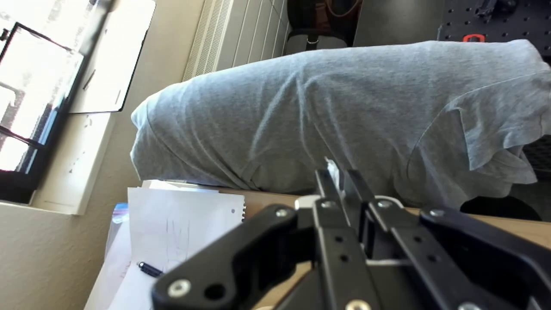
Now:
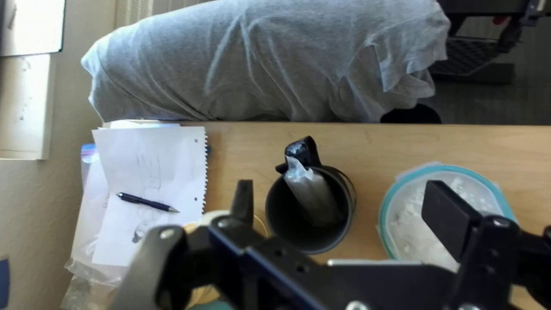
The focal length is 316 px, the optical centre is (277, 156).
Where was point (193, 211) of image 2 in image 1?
hidden
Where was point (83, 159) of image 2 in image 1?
[113, 219]
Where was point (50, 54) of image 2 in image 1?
[111, 113]
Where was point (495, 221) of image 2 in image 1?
on the gripper
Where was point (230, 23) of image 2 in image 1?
[285, 79]
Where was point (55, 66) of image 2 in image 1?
[113, 124]
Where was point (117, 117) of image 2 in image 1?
[154, 176]
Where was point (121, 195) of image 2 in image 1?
[142, 265]
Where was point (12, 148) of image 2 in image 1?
[53, 200]
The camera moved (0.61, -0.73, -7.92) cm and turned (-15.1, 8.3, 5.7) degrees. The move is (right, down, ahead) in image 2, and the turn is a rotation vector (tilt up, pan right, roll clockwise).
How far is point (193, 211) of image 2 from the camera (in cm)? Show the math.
In image 1: hidden, so can't triangulate
Depth by eye ≈ 57.2 cm
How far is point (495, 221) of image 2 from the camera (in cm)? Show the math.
In image 1: it moves with the camera, so can't triangulate
Depth by eye ≈ 11.6 cm
